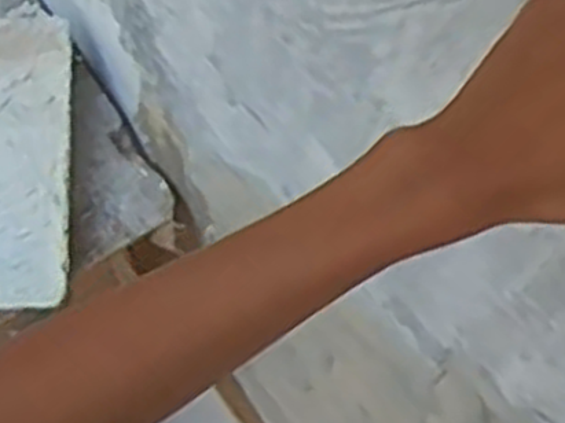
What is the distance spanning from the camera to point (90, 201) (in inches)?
47.09

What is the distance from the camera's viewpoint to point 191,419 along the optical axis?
1591 millimetres

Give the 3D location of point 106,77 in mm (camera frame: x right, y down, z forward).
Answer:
(-210, -160, 1206)

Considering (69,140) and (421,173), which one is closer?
(421,173)

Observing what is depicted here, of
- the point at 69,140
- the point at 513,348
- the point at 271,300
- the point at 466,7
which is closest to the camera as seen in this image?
the point at 271,300

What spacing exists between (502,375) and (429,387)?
13.5 cm

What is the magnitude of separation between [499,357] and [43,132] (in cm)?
65.3

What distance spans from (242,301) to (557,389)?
0.37 metres

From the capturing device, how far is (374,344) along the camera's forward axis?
0.95 m

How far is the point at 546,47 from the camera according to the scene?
39.6 centimetres

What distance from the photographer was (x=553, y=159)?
384 mm

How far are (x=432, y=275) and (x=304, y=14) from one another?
0.22 metres

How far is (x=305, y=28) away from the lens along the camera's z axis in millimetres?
736

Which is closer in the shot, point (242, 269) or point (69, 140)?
point (242, 269)

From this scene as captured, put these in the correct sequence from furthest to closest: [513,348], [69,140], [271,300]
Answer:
1. [69,140]
2. [513,348]
3. [271,300]

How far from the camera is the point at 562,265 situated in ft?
2.00

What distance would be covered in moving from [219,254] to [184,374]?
50 millimetres

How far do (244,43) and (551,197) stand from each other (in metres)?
0.49

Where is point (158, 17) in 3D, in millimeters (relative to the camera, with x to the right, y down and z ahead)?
(-122, -191, 999)

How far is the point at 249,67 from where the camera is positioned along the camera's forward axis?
0.87 m

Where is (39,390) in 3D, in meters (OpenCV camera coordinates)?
(-0.095, 0.070, 0.393)

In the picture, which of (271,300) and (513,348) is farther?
(513,348)

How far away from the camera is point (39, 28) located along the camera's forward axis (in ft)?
4.02
